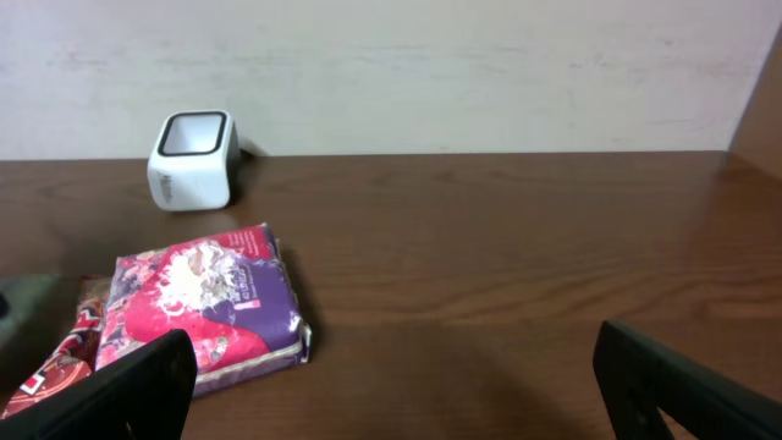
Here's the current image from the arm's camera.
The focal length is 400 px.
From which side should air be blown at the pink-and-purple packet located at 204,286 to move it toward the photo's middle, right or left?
Left
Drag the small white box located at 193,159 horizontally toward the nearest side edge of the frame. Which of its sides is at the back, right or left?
Right
